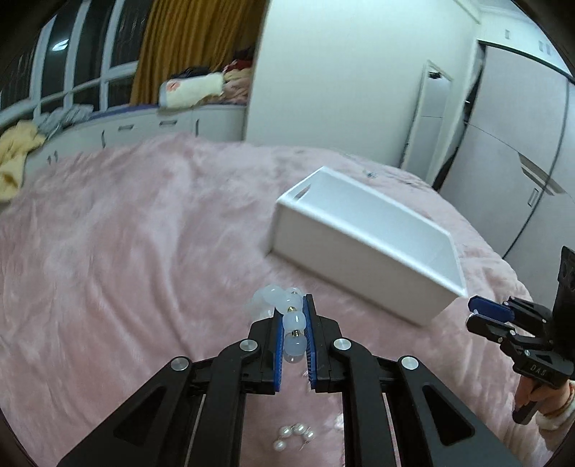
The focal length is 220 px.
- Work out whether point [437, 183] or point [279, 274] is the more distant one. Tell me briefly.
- My answer is point [437, 183].
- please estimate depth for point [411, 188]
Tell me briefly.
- The depth is 72 centimetres.
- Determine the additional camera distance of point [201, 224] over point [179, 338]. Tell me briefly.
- 13 centimetres more distance.
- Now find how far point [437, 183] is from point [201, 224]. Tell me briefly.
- About 217 centimetres apart.
